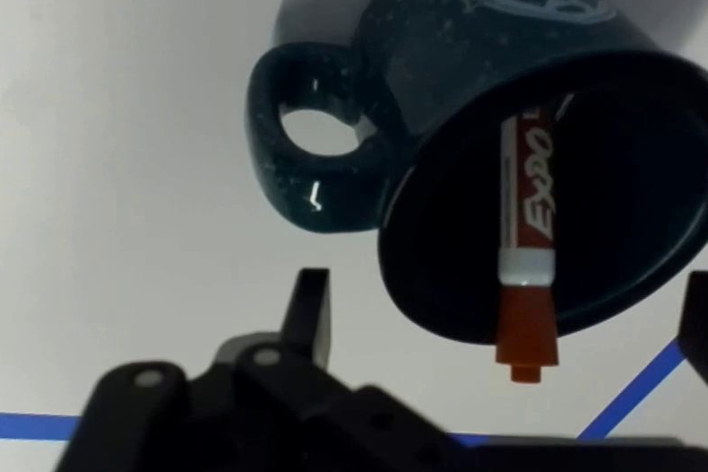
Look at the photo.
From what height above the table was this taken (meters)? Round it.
The camera is at 0.21 m.
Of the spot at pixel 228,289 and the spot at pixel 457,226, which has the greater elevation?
The spot at pixel 457,226 is higher.
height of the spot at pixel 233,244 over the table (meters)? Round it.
It's 0.00 m up.
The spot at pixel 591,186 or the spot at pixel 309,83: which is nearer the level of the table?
The spot at pixel 309,83 is lower.
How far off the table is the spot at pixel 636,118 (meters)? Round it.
It's 0.06 m up.
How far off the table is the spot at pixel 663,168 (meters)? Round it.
Its height is 0.07 m.
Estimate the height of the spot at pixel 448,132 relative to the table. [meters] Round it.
Its height is 0.08 m.
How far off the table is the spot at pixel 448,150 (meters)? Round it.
It's 0.08 m up.
